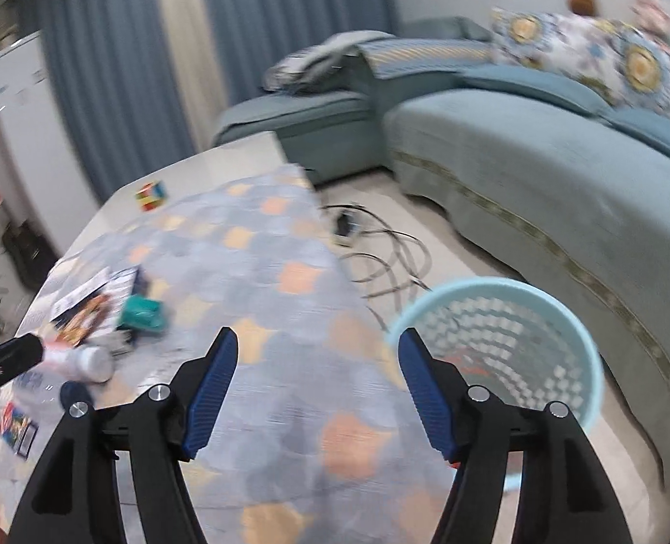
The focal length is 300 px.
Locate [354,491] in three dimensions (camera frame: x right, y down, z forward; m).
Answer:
(0.015, 0.143, 0.156)

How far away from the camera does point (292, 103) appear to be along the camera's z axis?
4.039ft

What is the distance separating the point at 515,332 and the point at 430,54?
1.143 meters

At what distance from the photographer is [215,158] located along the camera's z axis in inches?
34.55

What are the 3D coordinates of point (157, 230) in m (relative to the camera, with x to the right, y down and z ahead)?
(-0.343, -0.079, 0.504)

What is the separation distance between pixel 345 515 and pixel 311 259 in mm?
274

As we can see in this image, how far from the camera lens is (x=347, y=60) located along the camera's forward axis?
3.781 feet

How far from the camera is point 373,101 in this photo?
3.785 ft

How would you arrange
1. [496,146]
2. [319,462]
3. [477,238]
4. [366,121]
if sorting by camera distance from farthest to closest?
[366,121] > [477,238] > [496,146] > [319,462]

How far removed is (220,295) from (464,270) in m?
0.737

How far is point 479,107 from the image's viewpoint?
728mm

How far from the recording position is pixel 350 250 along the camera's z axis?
102.2cm

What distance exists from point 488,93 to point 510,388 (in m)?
0.960

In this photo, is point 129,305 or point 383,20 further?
point 383,20

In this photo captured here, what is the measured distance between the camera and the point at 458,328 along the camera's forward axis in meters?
0.408

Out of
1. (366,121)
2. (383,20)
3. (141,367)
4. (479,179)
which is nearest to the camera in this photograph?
(141,367)

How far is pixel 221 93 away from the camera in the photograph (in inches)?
71.31

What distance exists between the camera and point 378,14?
171.7 centimetres

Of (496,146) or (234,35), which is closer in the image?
(496,146)

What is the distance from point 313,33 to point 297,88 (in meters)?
0.974

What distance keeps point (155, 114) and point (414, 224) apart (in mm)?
1975

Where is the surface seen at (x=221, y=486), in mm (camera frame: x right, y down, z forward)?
(-80, 158, 165)

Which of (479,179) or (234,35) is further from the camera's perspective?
(234,35)
